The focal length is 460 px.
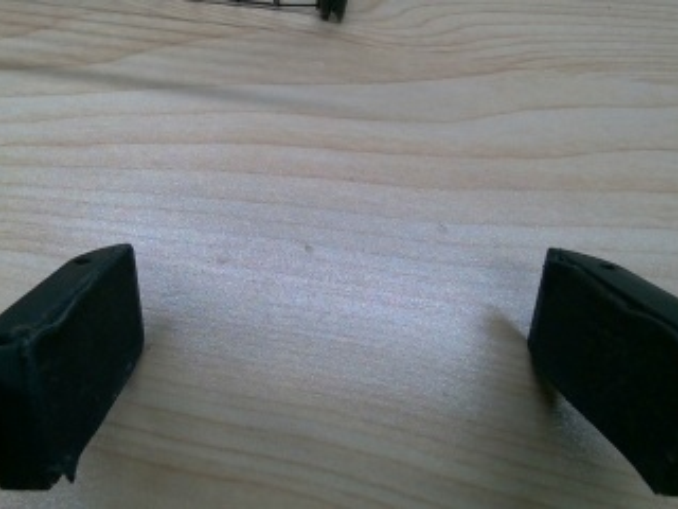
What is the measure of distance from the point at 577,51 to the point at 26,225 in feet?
0.537

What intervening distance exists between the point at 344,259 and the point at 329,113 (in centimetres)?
4.5

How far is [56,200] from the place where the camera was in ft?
0.356

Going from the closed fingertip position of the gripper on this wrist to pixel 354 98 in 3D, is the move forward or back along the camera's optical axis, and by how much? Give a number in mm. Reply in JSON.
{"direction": "forward", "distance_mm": 18}

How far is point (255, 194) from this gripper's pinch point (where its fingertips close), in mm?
31

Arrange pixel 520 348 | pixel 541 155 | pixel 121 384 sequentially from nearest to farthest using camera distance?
pixel 121 384 < pixel 520 348 < pixel 541 155

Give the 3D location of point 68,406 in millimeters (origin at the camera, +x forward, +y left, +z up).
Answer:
(62, 39, -22)

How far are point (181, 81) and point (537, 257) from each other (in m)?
0.106

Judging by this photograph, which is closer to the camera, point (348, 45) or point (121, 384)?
point (121, 384)

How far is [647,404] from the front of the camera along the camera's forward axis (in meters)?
0.069

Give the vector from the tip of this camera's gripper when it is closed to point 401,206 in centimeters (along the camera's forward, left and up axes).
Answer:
(0.4, -1.7, 2.0)

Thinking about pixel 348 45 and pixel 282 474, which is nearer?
pixel 282 474

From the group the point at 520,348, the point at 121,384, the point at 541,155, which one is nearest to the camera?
the point at 121,384

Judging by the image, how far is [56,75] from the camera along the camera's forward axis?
127mm

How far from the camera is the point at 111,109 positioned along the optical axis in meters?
0.123

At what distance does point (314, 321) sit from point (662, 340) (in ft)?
0.198

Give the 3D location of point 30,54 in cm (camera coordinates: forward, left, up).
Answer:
(13.0, 9.3, 6.0)

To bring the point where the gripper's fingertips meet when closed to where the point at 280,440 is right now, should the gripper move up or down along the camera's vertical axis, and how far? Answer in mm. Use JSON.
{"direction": "down", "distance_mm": 28}

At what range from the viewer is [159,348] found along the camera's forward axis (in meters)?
0.095

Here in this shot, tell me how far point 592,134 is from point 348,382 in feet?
0.317

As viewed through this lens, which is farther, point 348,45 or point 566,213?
point 348,45

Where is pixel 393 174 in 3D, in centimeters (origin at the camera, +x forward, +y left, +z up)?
(12.0, -1.4, 2.0)

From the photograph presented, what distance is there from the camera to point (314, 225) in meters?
0.112

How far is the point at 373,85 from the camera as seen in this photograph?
0.134 metres

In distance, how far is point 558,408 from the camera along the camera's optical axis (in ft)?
0.320

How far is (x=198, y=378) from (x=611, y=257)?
99 mm

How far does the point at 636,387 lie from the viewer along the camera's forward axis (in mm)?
70
